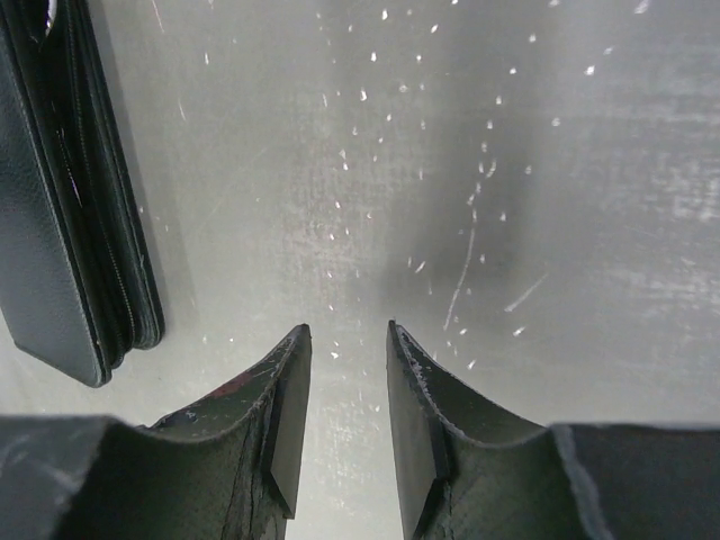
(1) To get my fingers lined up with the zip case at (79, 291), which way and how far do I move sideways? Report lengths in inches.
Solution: I'd say 4.9 inches left.
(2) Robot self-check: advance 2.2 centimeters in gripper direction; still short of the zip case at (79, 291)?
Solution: Yes
